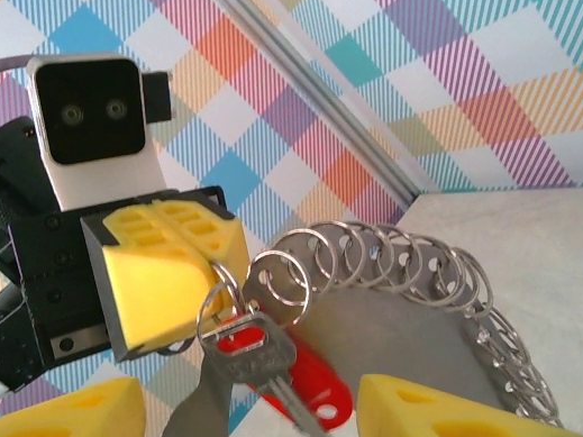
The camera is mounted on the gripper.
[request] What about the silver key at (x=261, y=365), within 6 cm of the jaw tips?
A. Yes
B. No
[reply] A
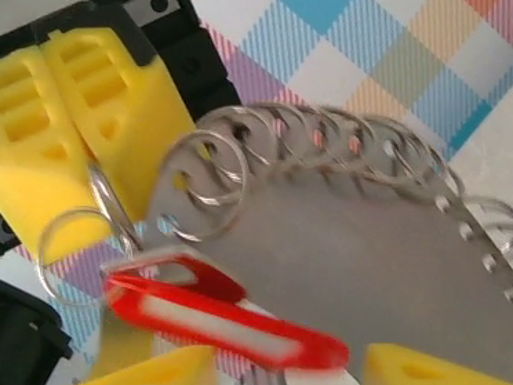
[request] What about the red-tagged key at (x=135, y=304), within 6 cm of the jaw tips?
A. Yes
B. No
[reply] A
